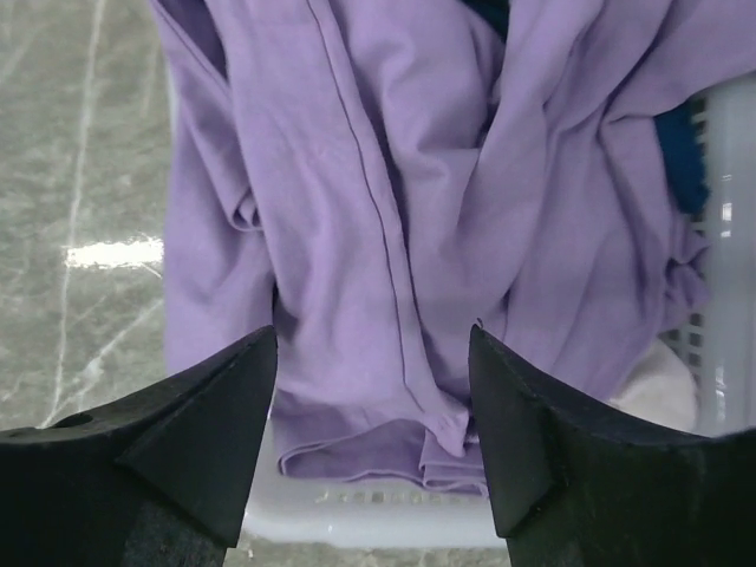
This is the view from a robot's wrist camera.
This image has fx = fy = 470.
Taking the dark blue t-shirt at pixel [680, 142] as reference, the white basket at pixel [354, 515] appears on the left side in the photo.
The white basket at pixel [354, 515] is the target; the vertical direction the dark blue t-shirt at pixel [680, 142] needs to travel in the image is down.
